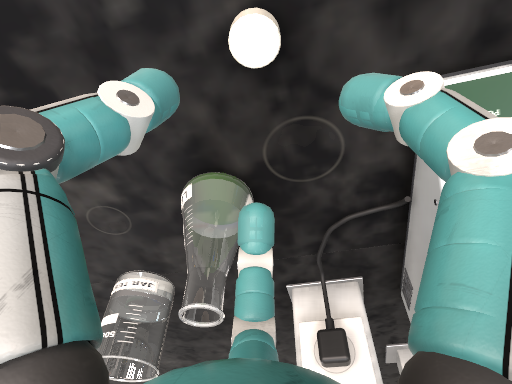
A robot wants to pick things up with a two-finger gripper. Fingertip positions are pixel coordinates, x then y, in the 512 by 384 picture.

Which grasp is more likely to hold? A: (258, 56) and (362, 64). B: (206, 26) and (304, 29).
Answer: B

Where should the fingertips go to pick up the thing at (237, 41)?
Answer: [[215, 33], [294, 38]]

